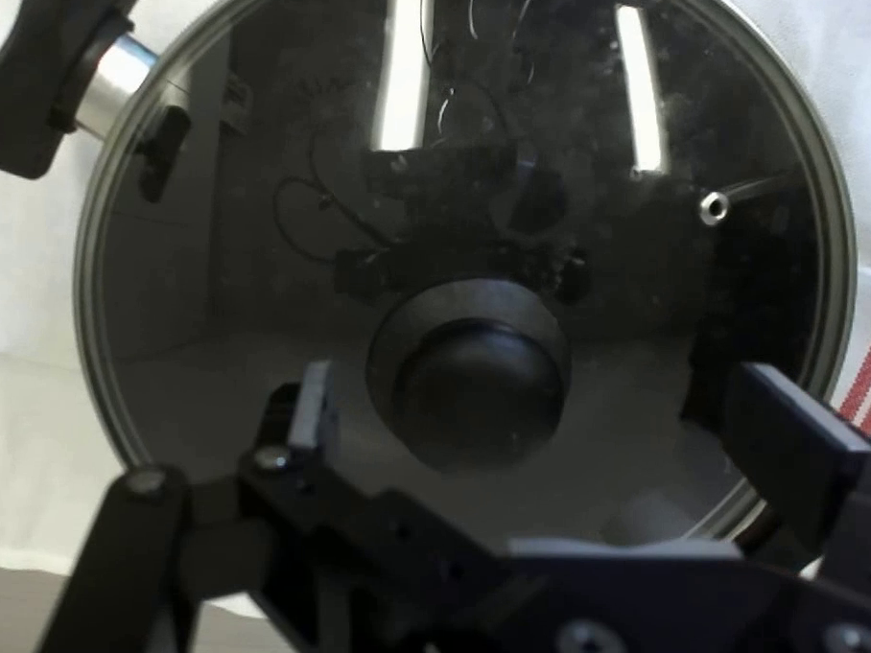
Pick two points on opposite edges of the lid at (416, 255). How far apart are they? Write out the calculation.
Physical size ≈ 23.1 cm
Opposite edges: (81, 255), (853, 255)
Size in pixels = 853 - 81 = 772 px
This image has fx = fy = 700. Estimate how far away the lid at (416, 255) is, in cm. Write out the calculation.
Distance = focal length × physical size / size in pixels = 700 × 23.1 / 772 = 20.9 cm
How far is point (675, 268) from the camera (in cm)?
20.2
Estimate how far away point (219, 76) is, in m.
0.196
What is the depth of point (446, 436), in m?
0.184
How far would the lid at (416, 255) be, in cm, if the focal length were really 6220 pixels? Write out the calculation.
Distance = focal length × physical size / size in pixels = 6220 × 23.1 / 772 = 186.1 cm
